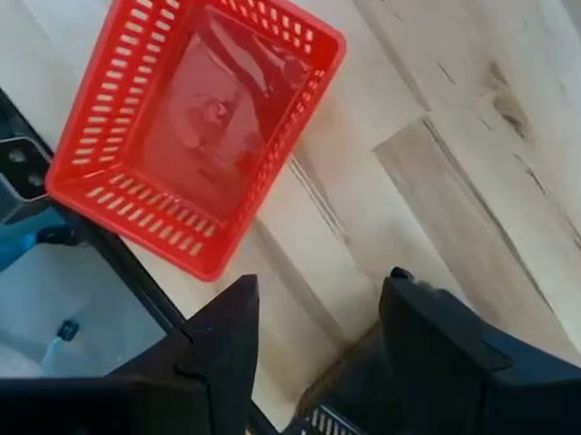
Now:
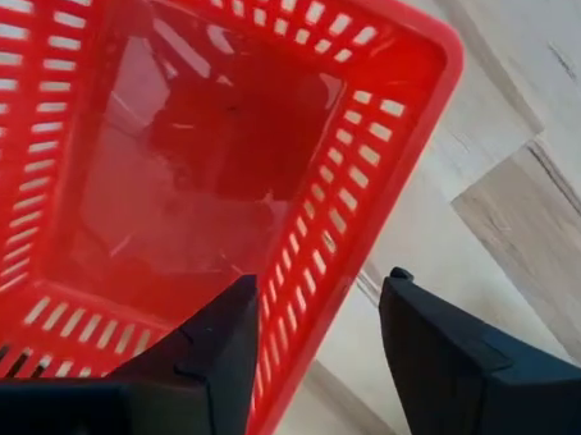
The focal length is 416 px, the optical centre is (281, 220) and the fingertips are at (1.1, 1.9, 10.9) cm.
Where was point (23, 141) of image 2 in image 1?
[128, 84]
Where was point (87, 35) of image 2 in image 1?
[173, 26]
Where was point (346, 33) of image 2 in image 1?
[302, 34]
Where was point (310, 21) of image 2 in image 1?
[285, 26]
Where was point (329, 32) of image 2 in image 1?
[296, 33]
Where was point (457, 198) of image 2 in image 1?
[377, 148]
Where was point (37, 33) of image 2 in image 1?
[151, 17]
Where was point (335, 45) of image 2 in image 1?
[301, 41]
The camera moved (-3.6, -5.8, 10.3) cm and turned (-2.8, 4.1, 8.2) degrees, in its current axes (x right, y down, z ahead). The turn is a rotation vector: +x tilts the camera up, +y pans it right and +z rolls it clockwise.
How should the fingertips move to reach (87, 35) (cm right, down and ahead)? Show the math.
Same point in image 1: (173, 26)
Lens distortion: small
Corrected for the turn = (173, 26) rotated by (2.8, -4.1, -8.2) degrees = (108, 16)
Parallax in x = 108 − 87 = 21 px
Pixels from centre = 108 − 281 = -173 px
Depth = (focal length × move right − pixels from centre × move ahead) / parallax = (416 × (-3.6) − (-173) × 10.3) / 21 = (-1497.6 − (-1781.9)) / 21 = 284.3 / 21 = 13.5 cm
Right of the camera = (x − centre x) × depth / focal length = (87 − 281) × 13.5 / 416 = -6.3 cm
Down from the camera = (y − centre y) × depth / focal length = (35 − 220) × 13.5 / 416 = -6.0 cm
From the fingertips = (right, down, depth) − fingertips = (-6.3, -6.0, 13.5) − (1.1, 1.9, 10.9) = (-7.4, -7.9, 2.6) cm
Between the fingers? no
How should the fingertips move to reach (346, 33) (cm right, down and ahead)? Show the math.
Same point in image 1: (302, 34)
Lens distortion: small
Corrected for the turn = (302, 34) rotated by (2.8, -4.1, -8.2) degrees = (244, 10)
Parallax in x = 244 − 346 = -102 px
Pixels from centre = 244 − 281 = -37 px
Depth = (focal length × move right − pixels from centre × move ahead) / parallax = (416 × (-3.6) − (-37) × 10.3) / (-102) = (-1497.6 − (-381.1)) / (-102) = -1116.5 / (-102) = 10.9 cm
Right of the camera = (x − centre x) × depth / focal length = (346 − 281) × 10.9 / 416 = 1.7 cm
Down from the camera = (y − centre y) × depth / focal length = (33 − 220) × 10.9 / 416 = -4.9 cm
From the fingertips = (right, down, depth) − fingertips = (1.7, -4.9, 10.9) − (1.1, 1.9, 10.9) = (0.6, -6.8, 0.0) cm
Between the fingers? no
